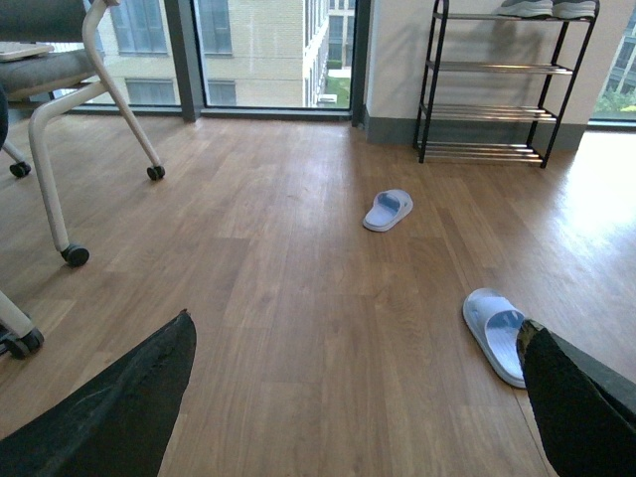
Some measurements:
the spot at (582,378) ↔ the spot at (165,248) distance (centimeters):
105
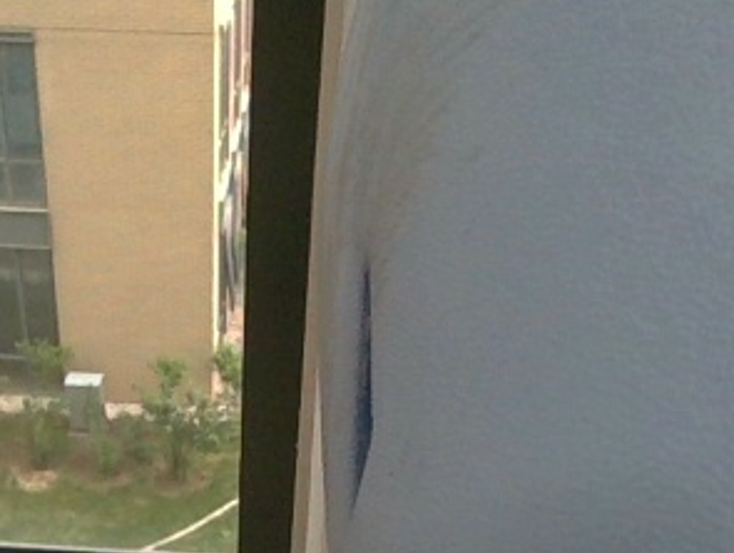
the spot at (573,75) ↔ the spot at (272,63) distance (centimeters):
52
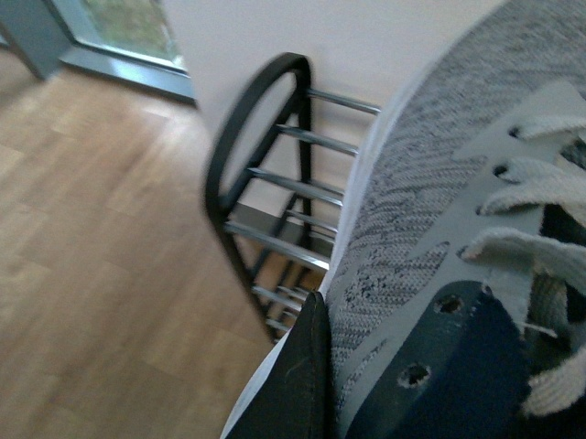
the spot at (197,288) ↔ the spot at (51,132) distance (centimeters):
74
